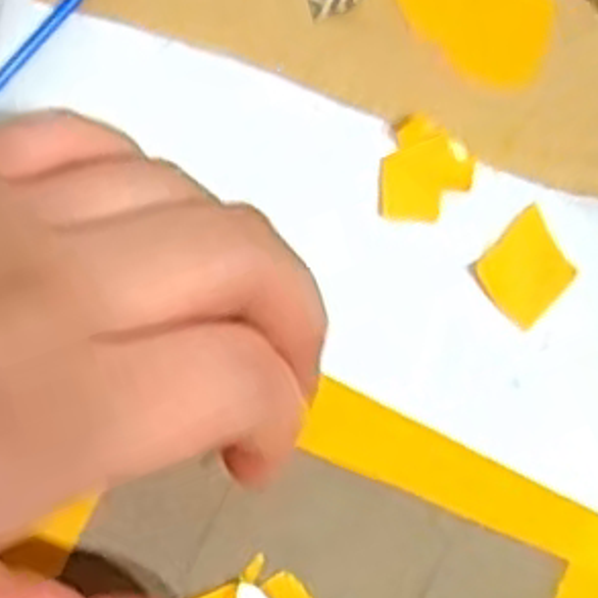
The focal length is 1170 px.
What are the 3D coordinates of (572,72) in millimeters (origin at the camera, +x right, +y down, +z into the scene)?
(71, -59, 315)

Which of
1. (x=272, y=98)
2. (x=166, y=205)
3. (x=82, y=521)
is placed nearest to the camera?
(x=166, y=205)

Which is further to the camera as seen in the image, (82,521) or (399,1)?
(399,1)

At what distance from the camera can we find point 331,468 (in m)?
0.279

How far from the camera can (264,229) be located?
232 millimetres

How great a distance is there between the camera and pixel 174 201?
0.757ft

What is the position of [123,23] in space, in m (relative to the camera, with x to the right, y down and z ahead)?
(-0.046, -0.072, 0.304)

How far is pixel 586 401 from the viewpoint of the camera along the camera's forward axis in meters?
0.295

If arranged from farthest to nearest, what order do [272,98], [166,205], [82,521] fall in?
[272,98], [82,521], [166,205]

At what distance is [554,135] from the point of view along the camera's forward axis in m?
0.310

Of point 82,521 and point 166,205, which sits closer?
point 166,205

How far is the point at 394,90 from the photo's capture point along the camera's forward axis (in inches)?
12.10

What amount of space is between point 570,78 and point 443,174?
0.045 m

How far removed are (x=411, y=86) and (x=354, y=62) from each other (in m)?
0.016

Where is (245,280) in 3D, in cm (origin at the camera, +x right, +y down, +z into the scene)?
(-1.0, -0.4, 22.5)

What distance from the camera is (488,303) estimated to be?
0.296 metres

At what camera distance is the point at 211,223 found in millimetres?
227

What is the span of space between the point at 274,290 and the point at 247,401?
28 mm

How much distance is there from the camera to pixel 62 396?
0.651ft

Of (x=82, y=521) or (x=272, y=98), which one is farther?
(x=272, y=98)

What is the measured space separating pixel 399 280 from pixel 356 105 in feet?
0.155
